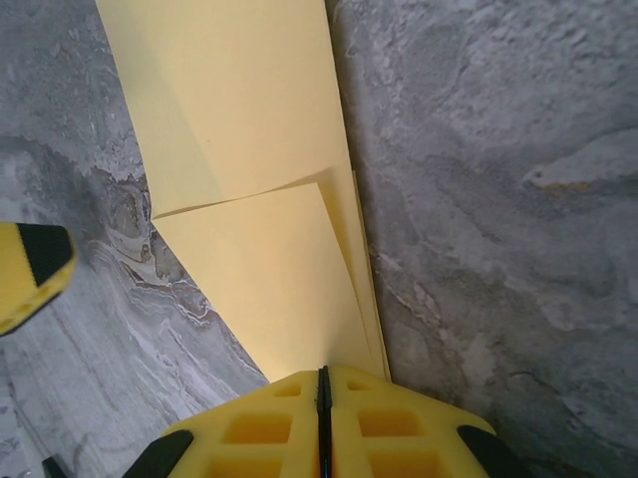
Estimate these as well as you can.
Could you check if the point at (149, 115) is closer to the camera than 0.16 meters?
yes
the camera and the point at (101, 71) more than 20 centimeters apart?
no
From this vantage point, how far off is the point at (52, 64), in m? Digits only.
0.177
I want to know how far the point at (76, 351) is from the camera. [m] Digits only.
0.262
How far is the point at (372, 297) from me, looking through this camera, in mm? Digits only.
80
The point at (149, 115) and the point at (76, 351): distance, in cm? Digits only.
21.0
